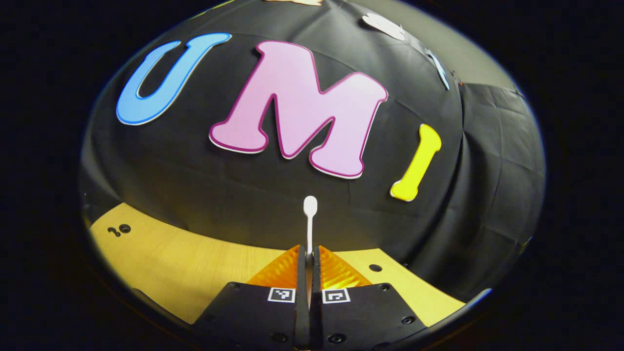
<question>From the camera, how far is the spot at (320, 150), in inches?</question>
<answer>About 13.4 inches</answer>
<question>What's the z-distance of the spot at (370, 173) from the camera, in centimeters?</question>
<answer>About 40.1 centimeters</answer>
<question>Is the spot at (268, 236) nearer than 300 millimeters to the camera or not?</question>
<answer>Nope</answer>
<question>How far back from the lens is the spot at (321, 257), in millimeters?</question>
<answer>About 115 millimeters</answer>
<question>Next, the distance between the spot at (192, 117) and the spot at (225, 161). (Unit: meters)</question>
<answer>About 0.140 meters</answer>
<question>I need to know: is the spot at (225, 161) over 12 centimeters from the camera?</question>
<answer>Yep</answer>
